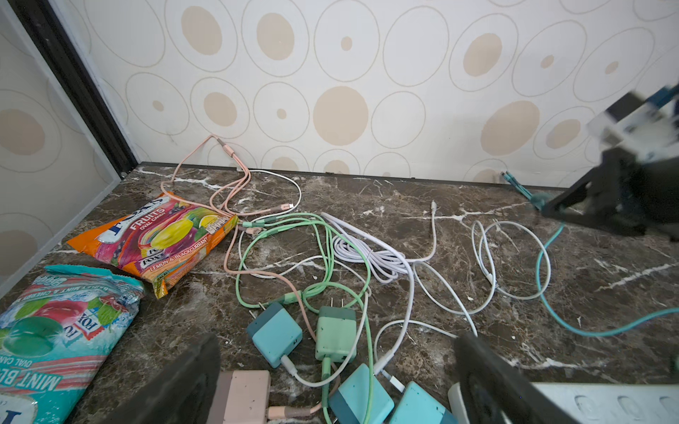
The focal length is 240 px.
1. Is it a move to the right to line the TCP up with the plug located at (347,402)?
Yes.
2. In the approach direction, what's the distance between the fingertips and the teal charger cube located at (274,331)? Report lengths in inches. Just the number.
4.1
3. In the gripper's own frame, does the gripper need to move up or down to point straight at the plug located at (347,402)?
down
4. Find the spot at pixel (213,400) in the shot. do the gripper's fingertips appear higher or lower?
Higher.
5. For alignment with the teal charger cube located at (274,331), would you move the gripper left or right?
left
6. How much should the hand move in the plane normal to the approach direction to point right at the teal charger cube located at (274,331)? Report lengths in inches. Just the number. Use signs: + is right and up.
(-2.4, -4.9)
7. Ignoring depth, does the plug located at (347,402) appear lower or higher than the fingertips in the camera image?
Lower.
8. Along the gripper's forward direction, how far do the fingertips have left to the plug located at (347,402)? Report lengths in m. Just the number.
0.053
